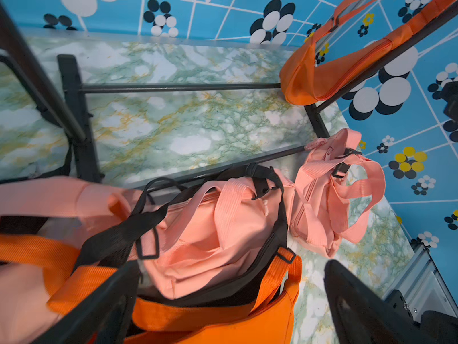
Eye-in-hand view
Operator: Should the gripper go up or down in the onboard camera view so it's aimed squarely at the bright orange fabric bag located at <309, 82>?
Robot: up
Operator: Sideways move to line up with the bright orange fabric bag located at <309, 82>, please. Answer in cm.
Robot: right 18.0 cm
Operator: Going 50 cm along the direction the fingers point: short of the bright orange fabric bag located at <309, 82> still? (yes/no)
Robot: no
